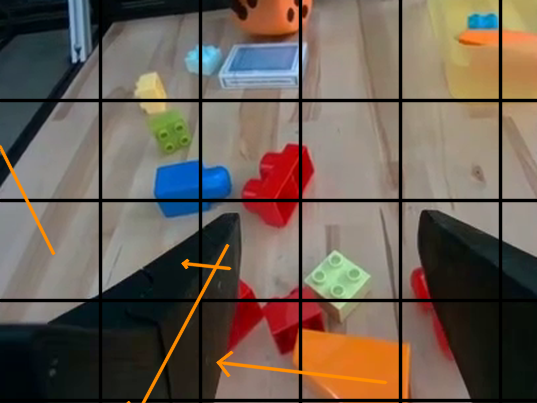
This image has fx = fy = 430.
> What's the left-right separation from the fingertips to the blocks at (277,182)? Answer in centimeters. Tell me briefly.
Around 2.7 cm to the left.
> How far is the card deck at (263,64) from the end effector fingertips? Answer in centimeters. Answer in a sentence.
The fingertips are 40.5 cm from the card deck at (263,64).
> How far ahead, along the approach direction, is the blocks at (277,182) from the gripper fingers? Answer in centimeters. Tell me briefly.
About 20.9 cm, forward only.
